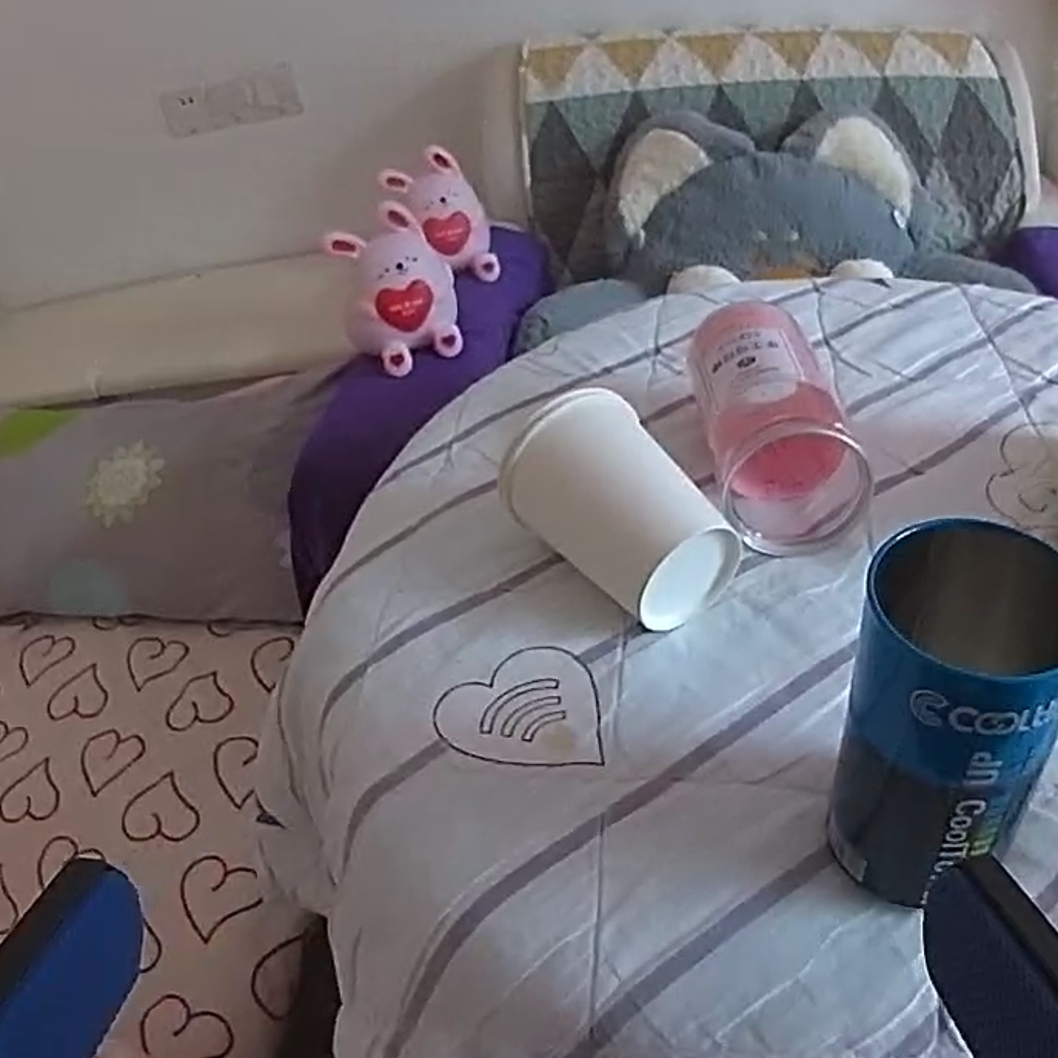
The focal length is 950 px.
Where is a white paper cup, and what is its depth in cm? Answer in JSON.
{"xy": [585, 473], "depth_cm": 38.4}
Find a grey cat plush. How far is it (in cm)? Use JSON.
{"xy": [704, 208], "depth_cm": 103.5}
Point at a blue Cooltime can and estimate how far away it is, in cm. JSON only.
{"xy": [978, 618], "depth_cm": 26.0}
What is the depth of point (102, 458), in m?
1.16
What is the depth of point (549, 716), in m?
0.36
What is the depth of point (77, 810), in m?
0.92
